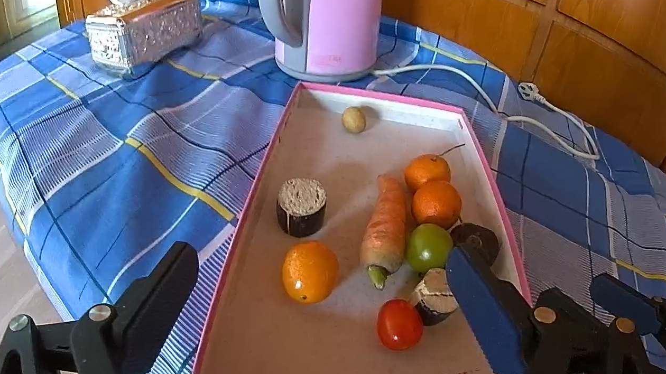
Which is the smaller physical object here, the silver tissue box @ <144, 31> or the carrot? The carrot
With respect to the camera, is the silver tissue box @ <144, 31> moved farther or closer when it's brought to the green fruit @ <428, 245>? Closer
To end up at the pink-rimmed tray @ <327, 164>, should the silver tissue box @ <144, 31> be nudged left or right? Right
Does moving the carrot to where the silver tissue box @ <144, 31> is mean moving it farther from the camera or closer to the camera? Farther
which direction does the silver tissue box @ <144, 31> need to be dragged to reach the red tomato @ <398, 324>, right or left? Right
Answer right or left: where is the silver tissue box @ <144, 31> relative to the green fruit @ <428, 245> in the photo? Left
